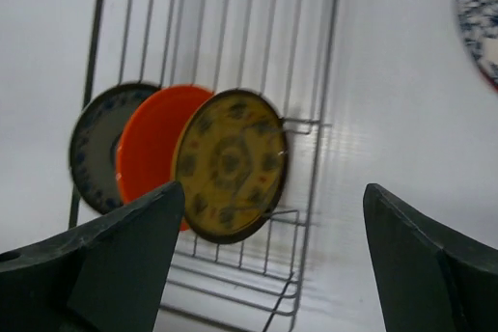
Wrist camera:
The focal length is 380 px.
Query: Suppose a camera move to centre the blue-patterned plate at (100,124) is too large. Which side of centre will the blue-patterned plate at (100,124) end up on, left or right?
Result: right
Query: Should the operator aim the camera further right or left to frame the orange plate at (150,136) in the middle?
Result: left
